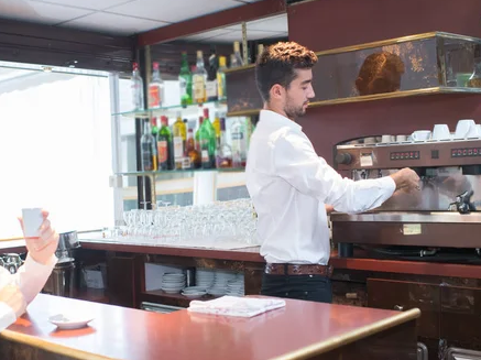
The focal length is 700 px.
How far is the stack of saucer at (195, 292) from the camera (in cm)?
403.1
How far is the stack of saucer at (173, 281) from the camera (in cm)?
415.6
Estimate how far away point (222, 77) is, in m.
4.770
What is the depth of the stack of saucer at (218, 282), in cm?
400.4
